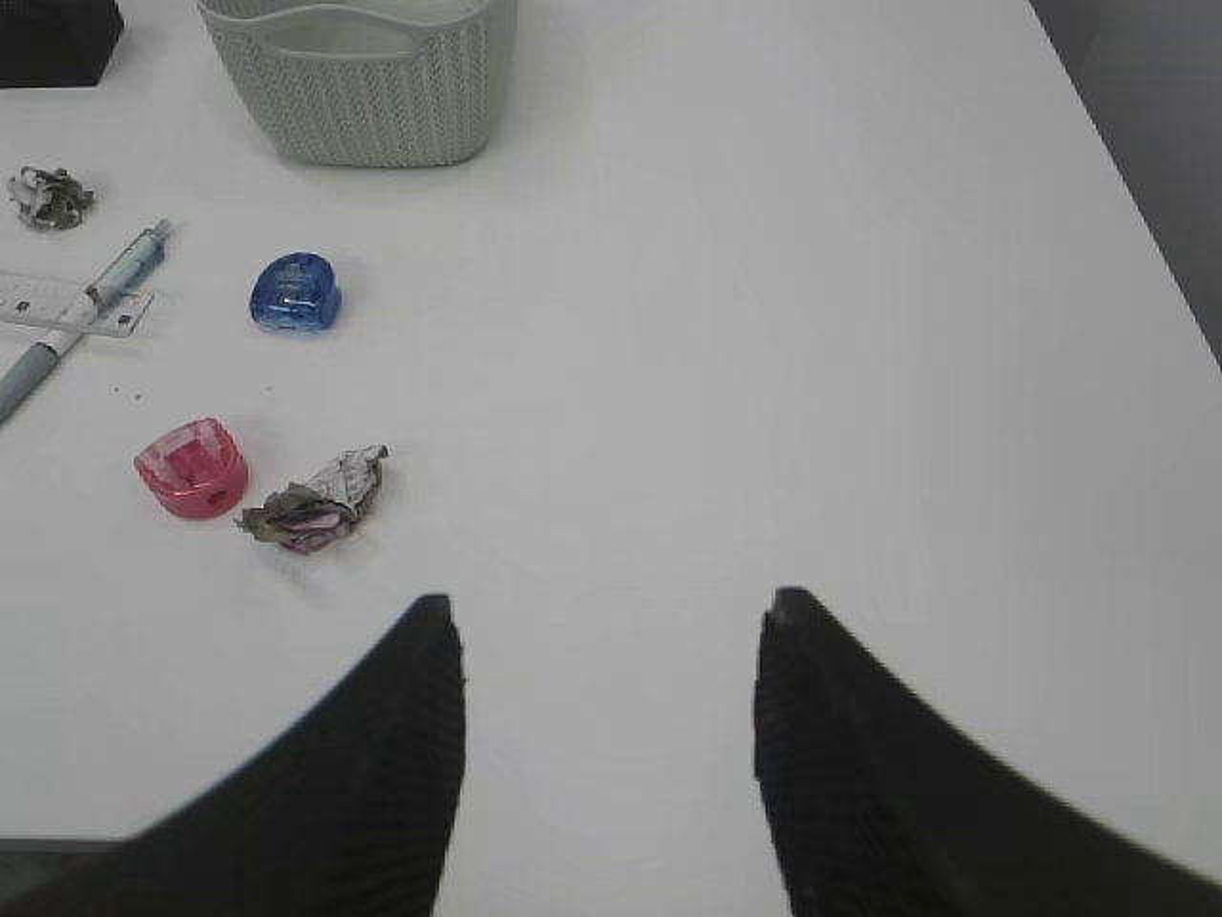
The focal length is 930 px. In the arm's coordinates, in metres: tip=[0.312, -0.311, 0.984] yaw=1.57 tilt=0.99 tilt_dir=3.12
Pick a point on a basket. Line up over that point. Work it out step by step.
Basket: at (363, 86)
Where the gripper would land: (575, 867)
Error right in the picture ≈ -0.107 m
Error up in the picture ≈ 0.353 m
Picture right, in the arm's axes = (cos(yaw), sin(yaw)) = (cos(1.57), sin(1.57)) = (0.001, 1.000)
Picture up, in the arm's axes = (-sin(yaw), cos(yaw)) = (-1.000, 0.001)
Move = error right × picture right + error up × picture up = -0.107 × (0.001, 1.000) + 0.353 × (-1.000, 0.001) = (-0.353, -0.107) m
New position = tip + move = (0.312, -0.311) + (-0.353, -0.107) = (-0.041, -0.418) m
Length of the move = √((-0.353)² + (-0.107)²) = 0.369 m
Lined up to begin with (within 0.02 m)? 0.369 ≥ 0.02, so no
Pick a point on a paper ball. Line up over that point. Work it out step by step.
Paper ball: at (316, 507)
Where the gripper would land: (575, 867)
Error right in the picture ≈ -0.102 m
Error up in the picture ≈ 0.128 m
Picture right, in the arm's axes = (cos(yaw), sin(yaw)) = (cos(1.57), sin(1.57)) = (0.001, 1.000)
Picture up, in the arm's axes = (-sin(yaw), cos(yaw)) = (-1.000, 0.001)
Move = error right × picture right + error up × picture up = -0.102 × (0.001, 1.000) + 0.128 × (-1.000, 0.001) = (-0.128, -0.102) m
New position = tip + move = (0.312, -0.311) + (-0.128, -0.102) = (0.184, -0.413) m
Length of the move = √((-0.128)² + (-0.102)²) = 0.164 m
Lined up to begin with (within 0.02 m)? 0.164 ≥ 0.02, so no
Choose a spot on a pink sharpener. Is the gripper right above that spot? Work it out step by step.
Pink sharpener: at (193, 470)
Where the gripper would land: (575, 867)
Error right in the picture ≈ -0.155 m
Error up in the picture ≈ 0.149 m
Picture right, in the arm's axes = (cos(yaw), sin(yaw)) = (cos(1.57), sin(1.57)) = (0.001, 1.000)
Picture up, in the arm's axes = (-sin(yaw), cos(yaw)) = (-1.000, 0.001)
Move = error right × picture right + error up × picture up = -0.155 × (0.001, 1.000) + 0.149 × (-1.000, 0.001) = (-0.149, -0.155) m
New position = tip + move = (0.312, -0.311) + (-0.149, -0.155) = (0.163, -0.466) m
Length of the move = √((-0.149)² + (-0.155)²) = 0.215 m
Lined up (within 0.02 m)? 0.215 ≥ 0.02, so no
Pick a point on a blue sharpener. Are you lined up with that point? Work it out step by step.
Blue sharpener: at (294, 291)
Where the gripper would land: (575, 867)
Error right in the picture ≈ -0.133 m
Error up in the picture ≈ 0.250 m
Picture right, in the arm's axes = (cos(yaw), sin(yaw)) = (cos(1.57), sin(1.57)) = (0.001, 1.000)
Picture up, in the arm's axes = (-sin(yaw), cos(yaw)) = (-1.000, 0.001)
Move = error right × picture right + error up × picture up = -0.133 × (0.001, 1.000) + 0.250 × (-1.000, 0.001) = (-0.250, -0.133) m
New position = tip + move = (0.312, -0.311) + (-0.250, -0.133) = (0.062, -0.444) m
Length of the move = √((-0.250)² + (-0.133)²) = 0.283 m
Lined up (within 0.02 m)? 0.283 ≥ 0.02, so no
